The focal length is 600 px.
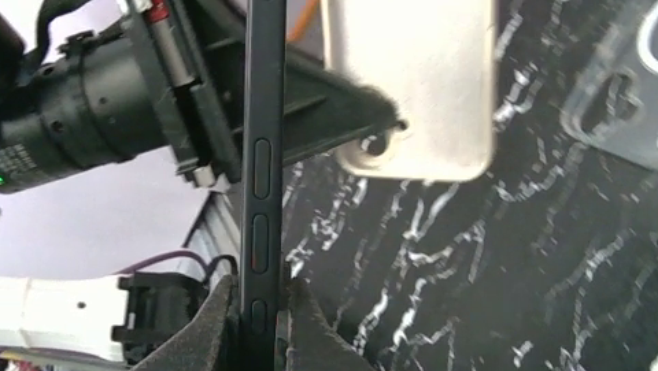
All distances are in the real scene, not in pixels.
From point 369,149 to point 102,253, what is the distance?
0.600m

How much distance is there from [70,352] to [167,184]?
32.2cm

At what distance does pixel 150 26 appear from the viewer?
0.247 metres

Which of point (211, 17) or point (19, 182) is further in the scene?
point (19, 182)

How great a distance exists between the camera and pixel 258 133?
11.9 cm

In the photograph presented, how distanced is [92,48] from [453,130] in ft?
0.557

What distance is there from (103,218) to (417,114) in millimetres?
611

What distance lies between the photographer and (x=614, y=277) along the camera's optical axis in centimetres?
31.7

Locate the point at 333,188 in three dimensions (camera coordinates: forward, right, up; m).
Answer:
(0.569, 0.003, -0.003)

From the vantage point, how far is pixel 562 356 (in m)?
0.325

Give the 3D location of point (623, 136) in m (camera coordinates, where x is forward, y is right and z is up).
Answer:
(0.341, 0.163, 0.027)

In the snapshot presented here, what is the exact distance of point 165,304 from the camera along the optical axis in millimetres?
500

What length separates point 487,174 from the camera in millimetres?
415

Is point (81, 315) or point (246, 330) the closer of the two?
point (246, 330)

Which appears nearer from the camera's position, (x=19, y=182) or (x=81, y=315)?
(x=19, y=182)

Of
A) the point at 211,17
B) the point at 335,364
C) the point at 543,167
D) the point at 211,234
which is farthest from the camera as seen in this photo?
the point at 211,234

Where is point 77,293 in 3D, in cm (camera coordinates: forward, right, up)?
(48.8, -21.4, -9.2)

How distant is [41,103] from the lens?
263mm

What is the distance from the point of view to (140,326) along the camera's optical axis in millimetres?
485

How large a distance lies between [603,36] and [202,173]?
264 millimetres

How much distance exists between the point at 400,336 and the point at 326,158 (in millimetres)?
225

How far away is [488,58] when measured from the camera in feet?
0.853

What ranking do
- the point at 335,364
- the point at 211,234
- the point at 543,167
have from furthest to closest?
the point at 211,234
the point at 543,167
the point at 335,364
